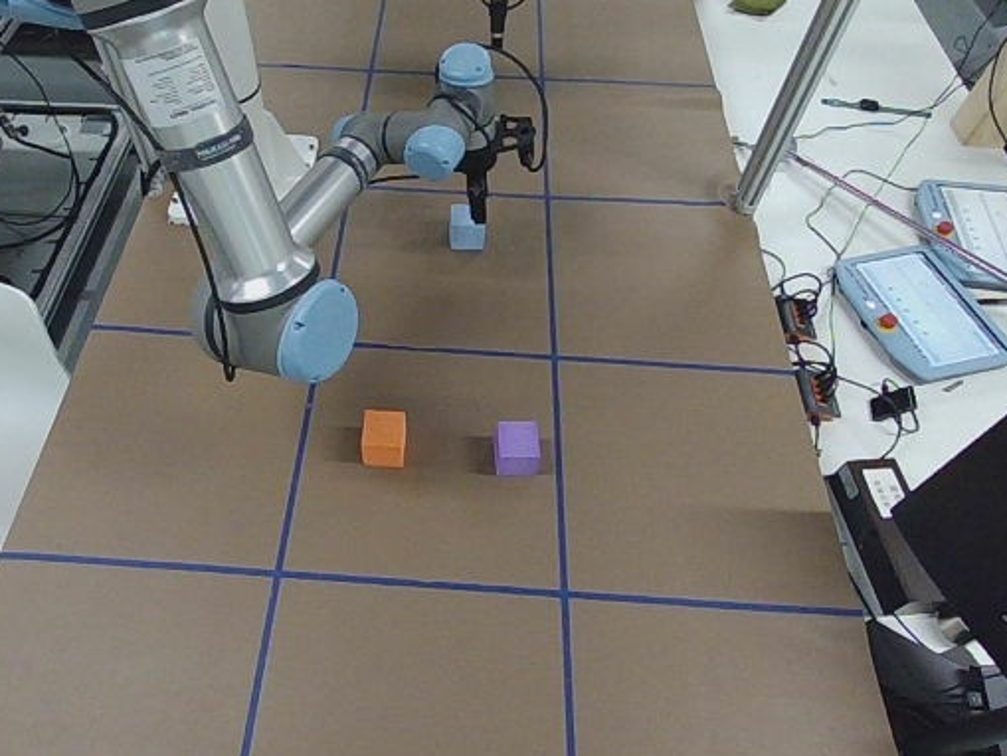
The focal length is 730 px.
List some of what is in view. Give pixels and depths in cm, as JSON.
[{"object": "long grabber stick", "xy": [816, 169], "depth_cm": 166.0}, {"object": "grey aluminium post", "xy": [825, 44], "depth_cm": 113.7}, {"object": "black laptop", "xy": [978, 529], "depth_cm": 87.5}]
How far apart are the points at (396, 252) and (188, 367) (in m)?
0.434
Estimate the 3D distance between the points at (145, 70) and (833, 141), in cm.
166.1
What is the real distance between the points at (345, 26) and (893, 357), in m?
1.417
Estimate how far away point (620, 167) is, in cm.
151.1
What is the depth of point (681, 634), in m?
0.974
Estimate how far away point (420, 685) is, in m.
0.935
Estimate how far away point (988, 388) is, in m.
1.321
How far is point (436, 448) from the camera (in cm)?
113.3
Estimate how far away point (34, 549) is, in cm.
103.8
